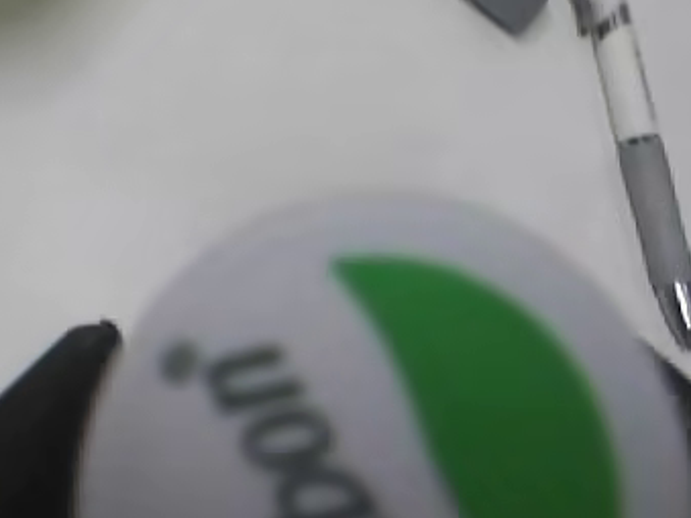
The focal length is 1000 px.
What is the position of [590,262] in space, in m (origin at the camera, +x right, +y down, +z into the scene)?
(0.065, 0.001, 0.272)

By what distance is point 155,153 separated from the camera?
0.275 metres

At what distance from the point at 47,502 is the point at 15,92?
0.675 ft

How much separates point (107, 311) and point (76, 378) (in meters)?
0.166

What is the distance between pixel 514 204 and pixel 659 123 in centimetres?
4.8

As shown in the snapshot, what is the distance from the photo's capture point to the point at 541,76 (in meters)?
0.283

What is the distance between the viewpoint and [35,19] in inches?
11.13

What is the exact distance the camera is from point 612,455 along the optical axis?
0.357 feet

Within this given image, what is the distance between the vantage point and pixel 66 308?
0.874 ft

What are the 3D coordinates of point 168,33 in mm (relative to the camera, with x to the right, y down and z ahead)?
(-51, -65, 283)

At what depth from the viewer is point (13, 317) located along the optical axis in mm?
265

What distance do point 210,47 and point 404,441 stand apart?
207 mm

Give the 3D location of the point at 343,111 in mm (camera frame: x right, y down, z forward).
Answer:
(-1, -41, 279)

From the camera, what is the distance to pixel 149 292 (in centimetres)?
26.8

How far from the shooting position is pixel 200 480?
98mm

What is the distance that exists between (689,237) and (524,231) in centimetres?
4.5

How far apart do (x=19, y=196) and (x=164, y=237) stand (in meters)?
0.041

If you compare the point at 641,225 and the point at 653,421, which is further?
the point at 641,225

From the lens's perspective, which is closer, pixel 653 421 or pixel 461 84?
pixel 653 421

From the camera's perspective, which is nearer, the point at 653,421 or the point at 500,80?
the point at 653,421

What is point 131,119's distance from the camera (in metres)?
0.277
